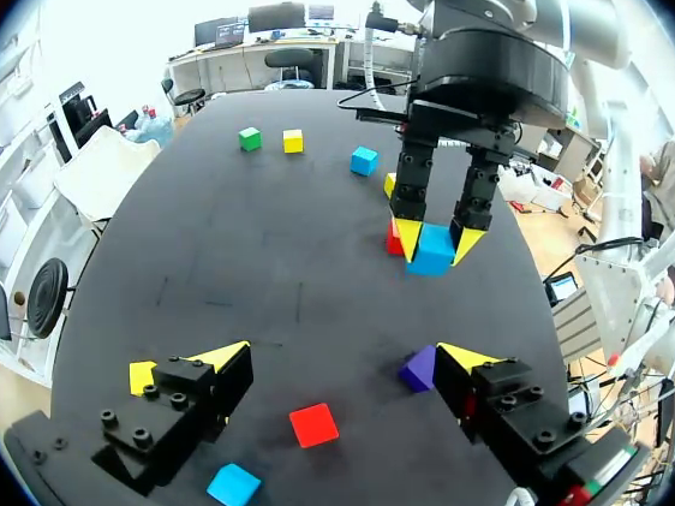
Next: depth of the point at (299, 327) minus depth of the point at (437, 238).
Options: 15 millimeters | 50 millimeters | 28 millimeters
50 millimeters
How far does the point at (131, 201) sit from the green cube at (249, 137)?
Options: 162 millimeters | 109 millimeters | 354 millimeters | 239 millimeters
239 millimeters
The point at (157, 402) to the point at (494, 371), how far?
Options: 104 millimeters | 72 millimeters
104 millimeters
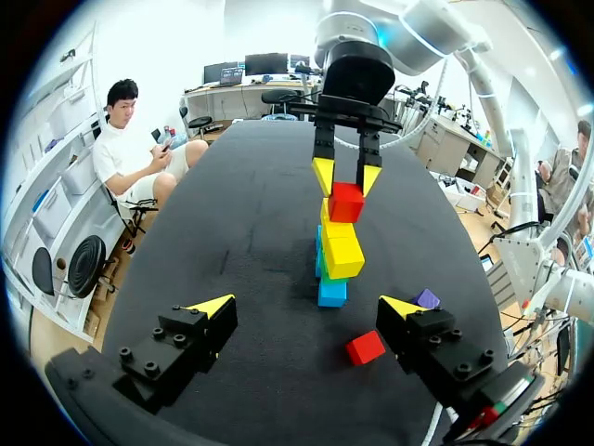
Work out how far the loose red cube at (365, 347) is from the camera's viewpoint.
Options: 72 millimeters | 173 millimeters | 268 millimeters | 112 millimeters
173 millimeters
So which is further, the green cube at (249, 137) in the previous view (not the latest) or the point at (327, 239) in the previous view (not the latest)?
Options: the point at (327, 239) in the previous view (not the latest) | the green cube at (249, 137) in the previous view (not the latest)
the green cube at (249, 137) in the previous view (not the latest)
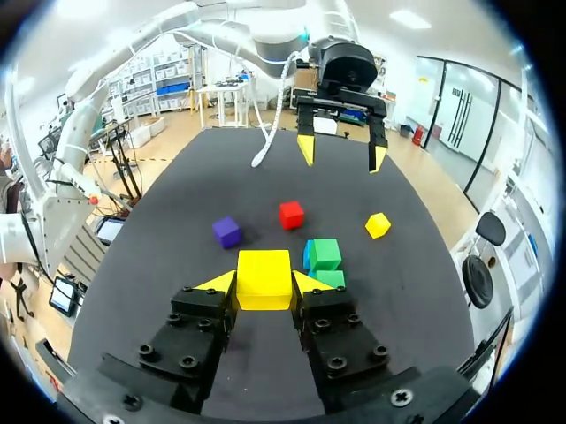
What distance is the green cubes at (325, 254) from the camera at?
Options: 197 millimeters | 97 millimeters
197 millimeters
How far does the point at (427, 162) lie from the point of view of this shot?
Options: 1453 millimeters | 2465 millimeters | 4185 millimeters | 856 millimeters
2465 millimeters
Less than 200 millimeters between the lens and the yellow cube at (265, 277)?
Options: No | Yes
Yes
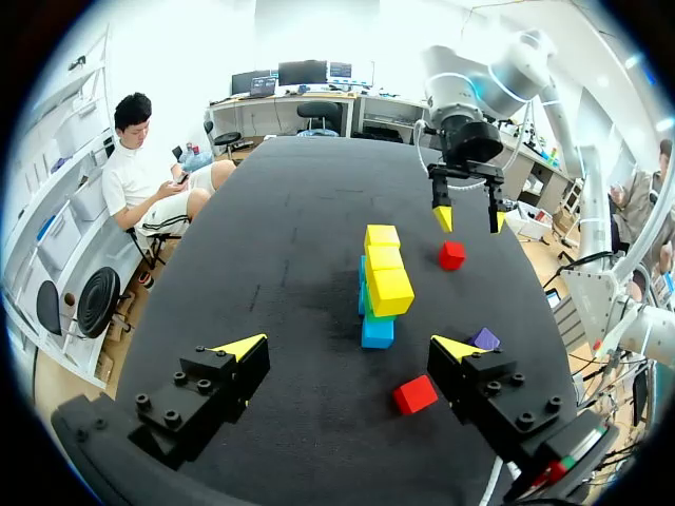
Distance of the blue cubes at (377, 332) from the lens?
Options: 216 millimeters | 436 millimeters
216 millimeters
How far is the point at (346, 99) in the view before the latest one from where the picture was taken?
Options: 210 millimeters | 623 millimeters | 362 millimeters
210 millimeters
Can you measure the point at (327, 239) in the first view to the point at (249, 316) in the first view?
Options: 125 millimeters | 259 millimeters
125 millimeters
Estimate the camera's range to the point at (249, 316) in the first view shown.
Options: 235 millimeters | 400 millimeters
235 millimeters
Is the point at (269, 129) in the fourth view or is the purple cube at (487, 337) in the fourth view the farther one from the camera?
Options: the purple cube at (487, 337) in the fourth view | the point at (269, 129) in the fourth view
the point at (269, 129) in the fourth view
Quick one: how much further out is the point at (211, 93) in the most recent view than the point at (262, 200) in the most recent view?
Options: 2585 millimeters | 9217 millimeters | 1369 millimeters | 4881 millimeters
1369 millimeters
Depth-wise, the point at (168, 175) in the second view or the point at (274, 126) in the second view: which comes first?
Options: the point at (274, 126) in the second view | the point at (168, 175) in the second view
the point at (274, 126) in the second view
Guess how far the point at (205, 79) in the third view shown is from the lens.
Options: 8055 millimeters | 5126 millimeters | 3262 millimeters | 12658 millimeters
3262 millimeters
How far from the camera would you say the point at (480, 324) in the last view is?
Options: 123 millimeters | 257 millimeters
257 millimeters
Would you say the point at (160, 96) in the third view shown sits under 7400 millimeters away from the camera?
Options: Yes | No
Yes
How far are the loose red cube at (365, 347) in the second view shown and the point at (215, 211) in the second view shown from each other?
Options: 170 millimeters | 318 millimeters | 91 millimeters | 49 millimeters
318 millimeters
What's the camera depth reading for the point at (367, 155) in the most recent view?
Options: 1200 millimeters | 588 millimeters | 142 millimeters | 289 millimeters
588 millimeters
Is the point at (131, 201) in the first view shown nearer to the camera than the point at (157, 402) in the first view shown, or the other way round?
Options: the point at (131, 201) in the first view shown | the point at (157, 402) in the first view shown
the point at (157, 402) in the first view shown
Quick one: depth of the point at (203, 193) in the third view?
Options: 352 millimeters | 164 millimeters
352 millimeters
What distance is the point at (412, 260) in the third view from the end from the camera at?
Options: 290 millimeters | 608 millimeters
290 millimeters
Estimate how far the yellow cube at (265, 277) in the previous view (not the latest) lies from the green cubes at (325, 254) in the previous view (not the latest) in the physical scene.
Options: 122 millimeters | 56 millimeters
122 millimeters
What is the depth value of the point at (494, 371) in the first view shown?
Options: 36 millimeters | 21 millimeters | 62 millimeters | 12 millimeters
62 millimeters
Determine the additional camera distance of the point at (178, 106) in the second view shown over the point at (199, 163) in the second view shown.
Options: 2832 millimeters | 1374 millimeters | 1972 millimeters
1374 millimeters
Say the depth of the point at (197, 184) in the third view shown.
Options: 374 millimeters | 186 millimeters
374 millimeters
